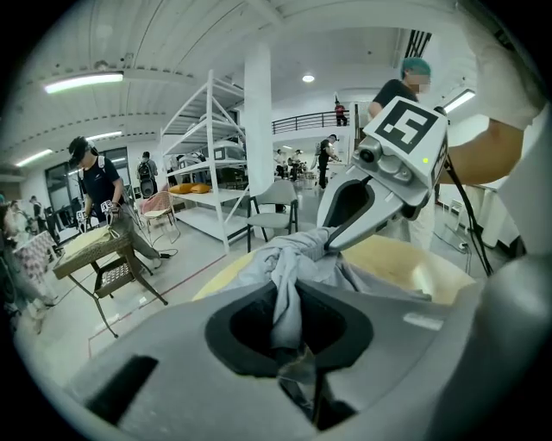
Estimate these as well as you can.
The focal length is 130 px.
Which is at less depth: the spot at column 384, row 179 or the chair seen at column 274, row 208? In the depth comparison of the spot at column 384, row 179 and the chair seen at column 274, row 208, the closer one is the spot at column 384, row 179.
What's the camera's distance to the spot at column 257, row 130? In this image, the depth of the spot at column 257, row 130 is roughly 4.2 feet.
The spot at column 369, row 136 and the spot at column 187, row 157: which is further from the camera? Given the spot at column 369, row 136 and the spot at column 187, row 157, the farther one from the lens is the spot at column 187, row 157.
